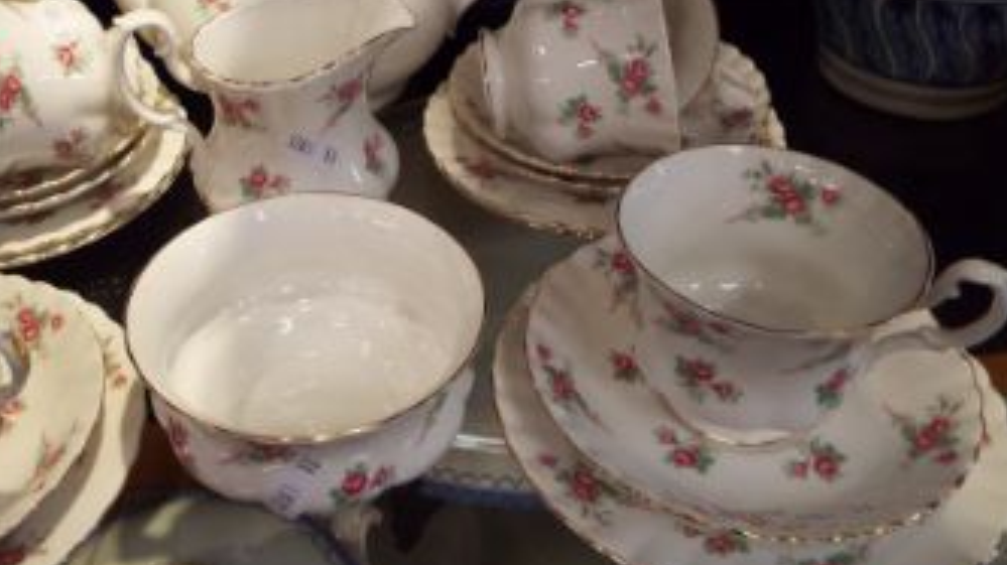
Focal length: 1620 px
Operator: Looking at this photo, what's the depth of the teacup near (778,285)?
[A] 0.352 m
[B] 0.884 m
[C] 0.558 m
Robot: [C]
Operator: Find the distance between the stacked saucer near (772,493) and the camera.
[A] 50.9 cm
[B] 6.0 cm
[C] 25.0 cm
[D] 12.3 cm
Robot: [A]
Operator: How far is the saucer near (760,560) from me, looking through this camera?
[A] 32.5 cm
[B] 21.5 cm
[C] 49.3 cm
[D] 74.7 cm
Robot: [C]
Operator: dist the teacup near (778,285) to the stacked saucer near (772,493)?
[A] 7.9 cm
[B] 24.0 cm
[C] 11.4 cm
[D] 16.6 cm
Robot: [A]
